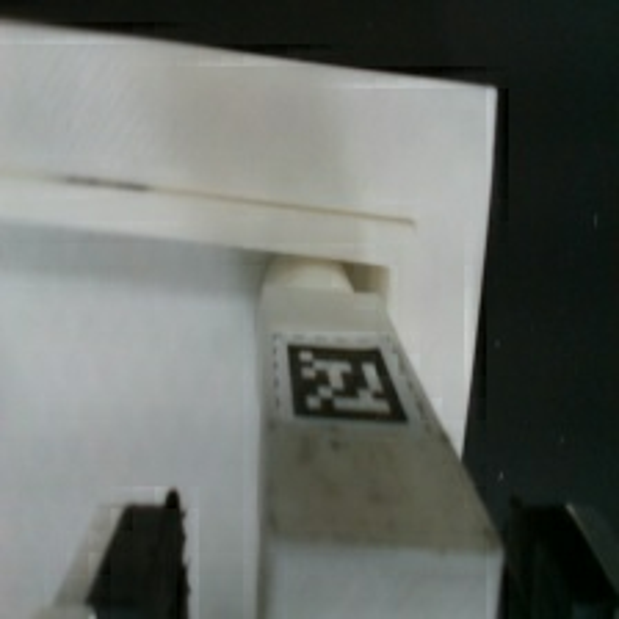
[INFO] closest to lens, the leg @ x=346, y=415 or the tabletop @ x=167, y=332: leg
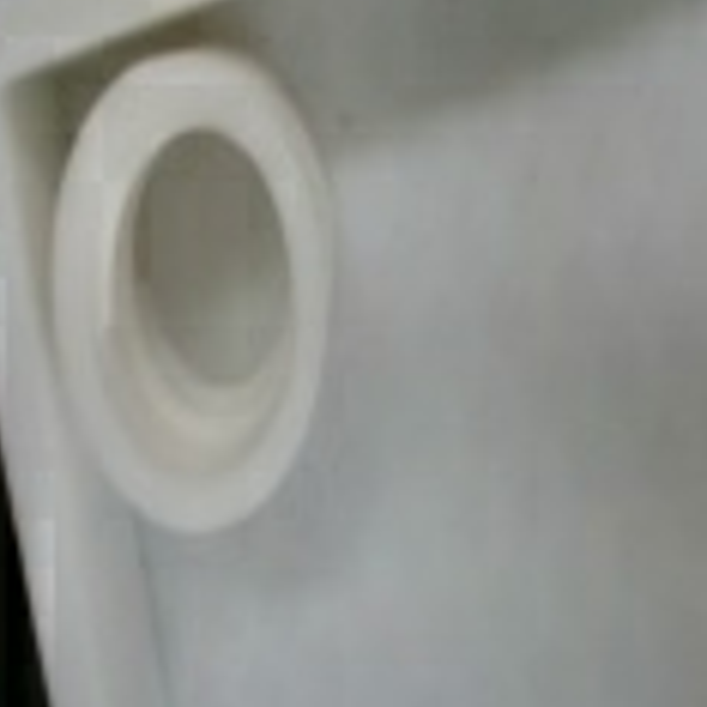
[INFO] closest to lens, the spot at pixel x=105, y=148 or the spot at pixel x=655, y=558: spot at pixel x=105, y=148
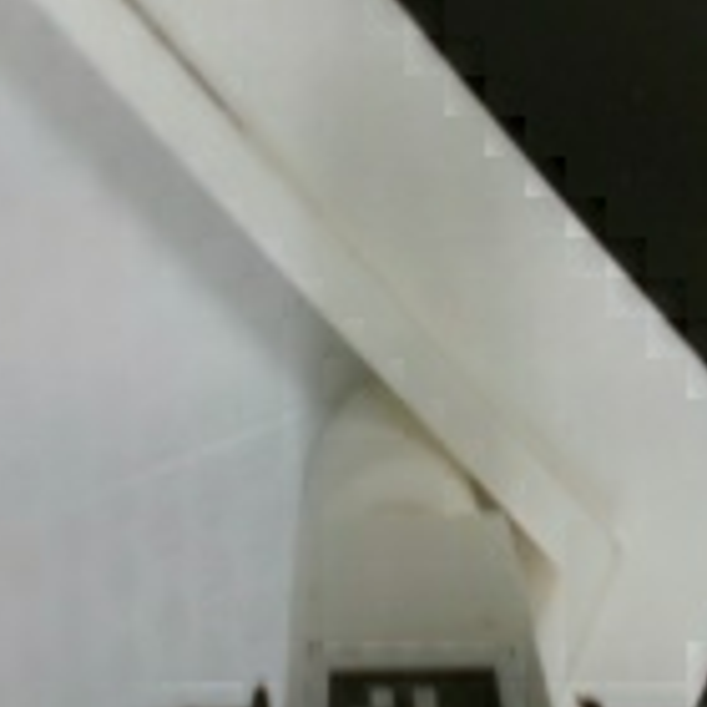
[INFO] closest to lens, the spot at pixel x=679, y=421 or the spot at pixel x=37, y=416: spot at pixel x=679, y=421
